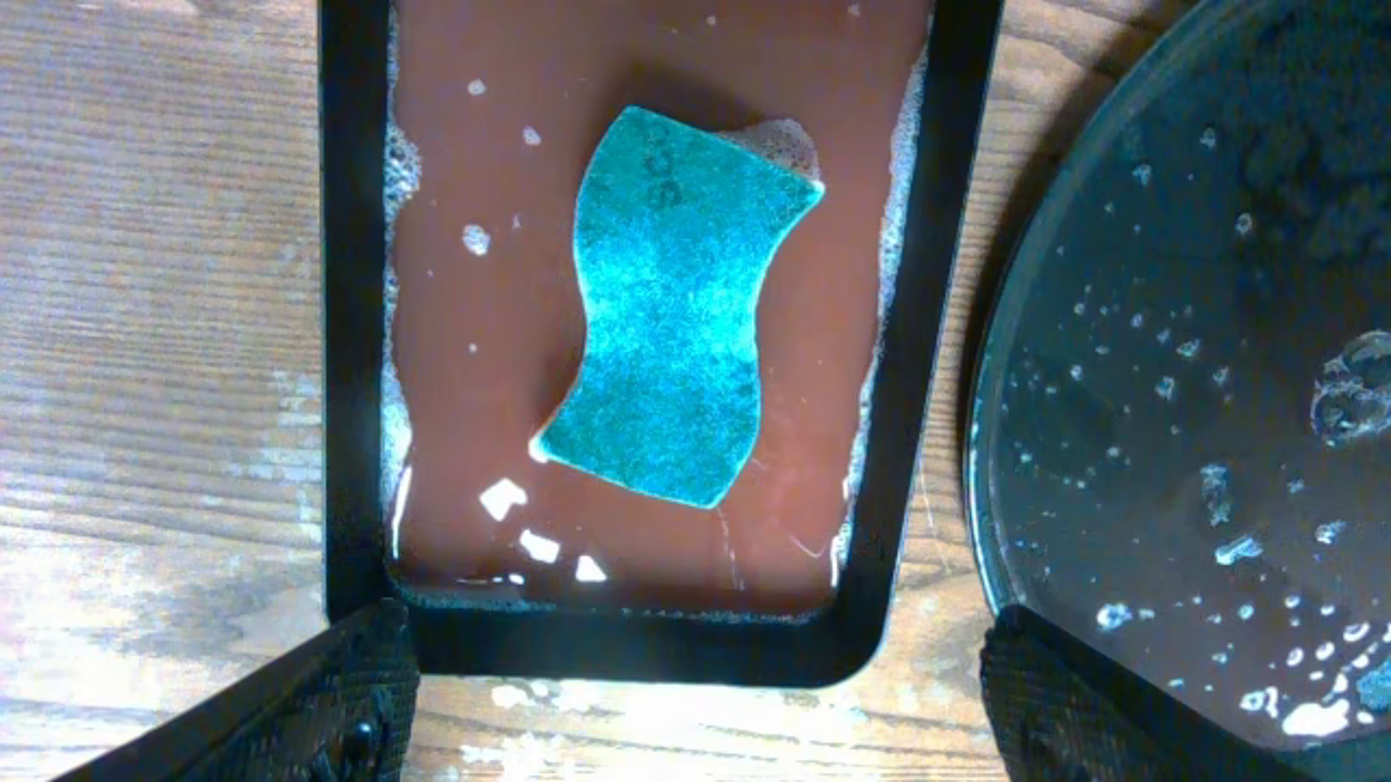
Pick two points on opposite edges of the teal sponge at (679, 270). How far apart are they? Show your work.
Physical size ≈ 11.4 cm
Edges: (620, 486), (717, 134)
Size in the image = √((717 - 620)² + (486 - 134)²) = 365 px
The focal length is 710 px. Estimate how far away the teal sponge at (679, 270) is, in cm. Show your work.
Depth = focal length × physical size / size in the image = 710 × 11.4 / 365 = 22.2 cm
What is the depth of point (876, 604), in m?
0.260
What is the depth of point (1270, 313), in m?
0.267
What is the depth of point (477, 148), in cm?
22.8
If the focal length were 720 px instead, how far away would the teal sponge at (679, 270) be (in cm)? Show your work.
Depth = focal length × physical size / size in the image = 720 × 11.4 / 365 = 22.5 cm
